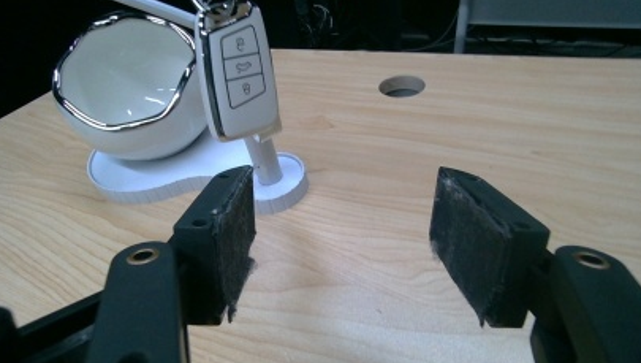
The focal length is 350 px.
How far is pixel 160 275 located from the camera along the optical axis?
6.1cm

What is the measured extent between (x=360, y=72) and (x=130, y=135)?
0.269 metres

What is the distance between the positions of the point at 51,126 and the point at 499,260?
561 mm

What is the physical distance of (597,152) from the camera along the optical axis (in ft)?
0.865

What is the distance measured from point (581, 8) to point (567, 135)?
1416 mm

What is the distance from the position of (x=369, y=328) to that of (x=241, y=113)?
0.452 feet

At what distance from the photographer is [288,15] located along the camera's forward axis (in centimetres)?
153.3

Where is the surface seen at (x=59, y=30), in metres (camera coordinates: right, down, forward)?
(-0.822, -0.474, 1.062)

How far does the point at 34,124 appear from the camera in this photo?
46.7cm

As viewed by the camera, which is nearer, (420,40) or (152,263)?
(152,263)

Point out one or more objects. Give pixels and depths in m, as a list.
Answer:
- chrome-rimmed white bowl (127, 91): 0.340 m

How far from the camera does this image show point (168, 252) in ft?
0.219

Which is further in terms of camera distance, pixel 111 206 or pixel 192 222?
pixel 111 206

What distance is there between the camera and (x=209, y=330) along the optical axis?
206 mm

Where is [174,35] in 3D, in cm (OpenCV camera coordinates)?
(-13.3, -13.3, 31.1)

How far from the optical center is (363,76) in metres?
0.413

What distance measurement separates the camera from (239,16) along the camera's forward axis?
169 mm

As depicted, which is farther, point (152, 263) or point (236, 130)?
point (236, 130)
